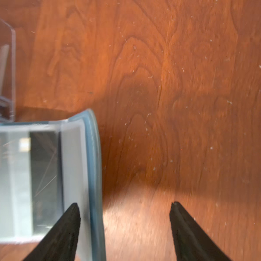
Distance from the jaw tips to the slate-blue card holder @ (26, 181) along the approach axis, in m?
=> About 0.034 meters.
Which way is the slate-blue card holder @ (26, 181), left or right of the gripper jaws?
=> Left.
